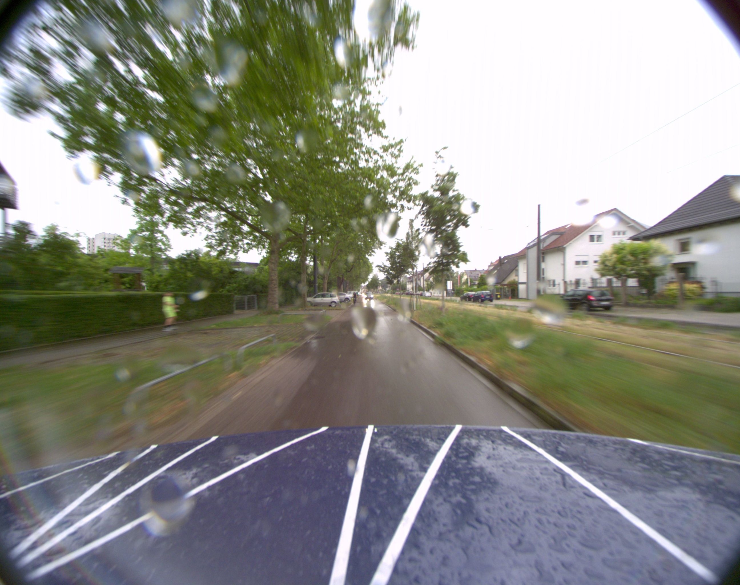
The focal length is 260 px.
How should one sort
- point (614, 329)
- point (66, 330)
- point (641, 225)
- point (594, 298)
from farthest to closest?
point (641, 225) > point (594, 298) > point (614, 329) > point (66, 330)

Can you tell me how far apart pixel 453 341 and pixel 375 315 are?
1128 centimetres

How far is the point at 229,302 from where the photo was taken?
17.5m

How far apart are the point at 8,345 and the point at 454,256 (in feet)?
44.7

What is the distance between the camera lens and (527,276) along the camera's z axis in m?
40.9

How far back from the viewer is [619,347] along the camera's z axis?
749 cm

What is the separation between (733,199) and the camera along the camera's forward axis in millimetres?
20429

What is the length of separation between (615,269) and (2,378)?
33.6m

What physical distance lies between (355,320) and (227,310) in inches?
350

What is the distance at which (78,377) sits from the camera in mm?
5046

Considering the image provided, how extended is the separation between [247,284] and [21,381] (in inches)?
753

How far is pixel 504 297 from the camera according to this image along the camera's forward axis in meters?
45.2

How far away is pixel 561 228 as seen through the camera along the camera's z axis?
40.2 m

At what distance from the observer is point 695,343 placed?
7729 mm

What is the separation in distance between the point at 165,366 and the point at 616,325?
1637 cm

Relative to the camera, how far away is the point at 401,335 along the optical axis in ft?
32.7

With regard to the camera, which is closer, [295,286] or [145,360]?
[145,360]

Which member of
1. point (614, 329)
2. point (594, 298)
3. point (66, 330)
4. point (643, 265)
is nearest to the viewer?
point (66, 330)

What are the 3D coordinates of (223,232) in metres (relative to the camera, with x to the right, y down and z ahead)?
(-10.35, -4.35, 18.16)

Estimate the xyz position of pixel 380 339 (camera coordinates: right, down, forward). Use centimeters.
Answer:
(33, 155, 917)

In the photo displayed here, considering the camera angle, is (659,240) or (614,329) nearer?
(614,329)

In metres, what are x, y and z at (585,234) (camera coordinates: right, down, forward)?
(26.78, -7.59, 32.52)

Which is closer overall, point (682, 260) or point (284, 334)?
point (284, 334)
